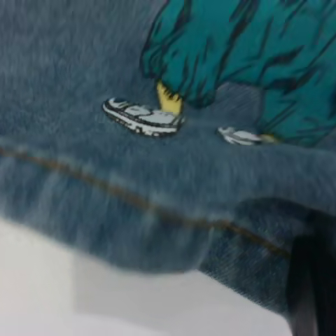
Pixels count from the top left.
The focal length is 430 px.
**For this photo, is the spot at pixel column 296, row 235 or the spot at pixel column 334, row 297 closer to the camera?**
spot at pixel column 334, row 297

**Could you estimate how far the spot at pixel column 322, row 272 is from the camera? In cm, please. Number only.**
10.2

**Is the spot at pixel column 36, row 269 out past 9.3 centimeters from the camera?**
yes

